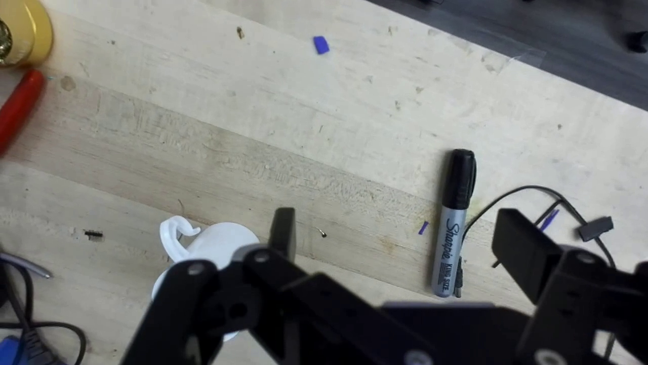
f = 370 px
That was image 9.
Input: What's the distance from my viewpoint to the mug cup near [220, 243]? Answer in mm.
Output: roughly 301 mm
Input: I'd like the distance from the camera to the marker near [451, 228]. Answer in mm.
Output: roughly 327 mm
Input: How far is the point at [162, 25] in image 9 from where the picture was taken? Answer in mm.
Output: roughly 301 mm
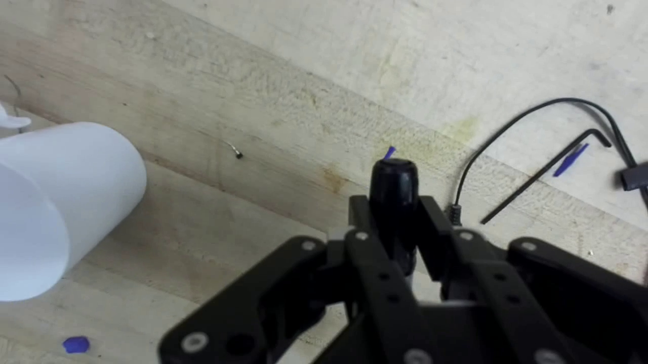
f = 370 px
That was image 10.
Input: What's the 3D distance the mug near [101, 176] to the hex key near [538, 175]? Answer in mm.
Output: roughly 257 mm
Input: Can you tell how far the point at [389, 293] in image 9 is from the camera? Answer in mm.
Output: roughly 370 mm
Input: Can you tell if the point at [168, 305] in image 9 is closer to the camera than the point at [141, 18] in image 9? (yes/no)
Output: yes
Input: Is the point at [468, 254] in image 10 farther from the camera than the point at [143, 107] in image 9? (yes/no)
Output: no
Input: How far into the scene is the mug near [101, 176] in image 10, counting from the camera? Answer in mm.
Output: roughly 193 mm
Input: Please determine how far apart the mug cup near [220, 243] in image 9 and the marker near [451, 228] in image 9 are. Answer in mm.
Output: roughly 198 mm
